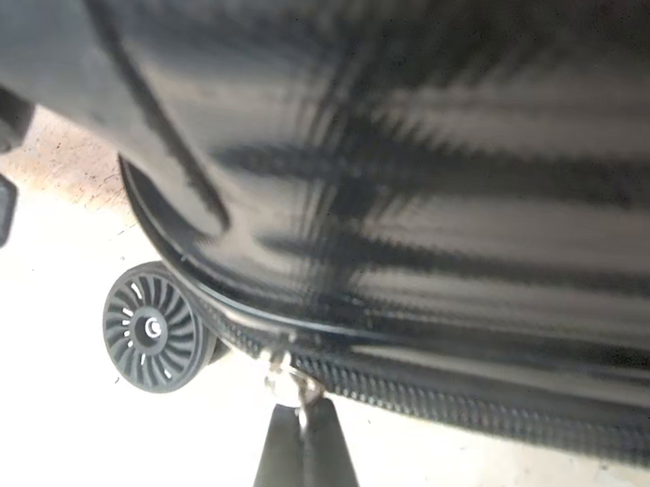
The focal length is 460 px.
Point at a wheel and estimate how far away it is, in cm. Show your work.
Location: (162, 343)
Endpoints: (116, 280), (186, 383)
Apparent span = sqrt((186 - 116)^2 + (383 - 280)^2) = 125 px
Actual span ≈ 6.3 cm
Distance from the camera = focal length * actual span / apparent span = 460 * 6.3 / 125 = 23.2 cm
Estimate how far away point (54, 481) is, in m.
0.22
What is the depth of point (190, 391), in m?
0.22
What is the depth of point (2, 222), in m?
0.12
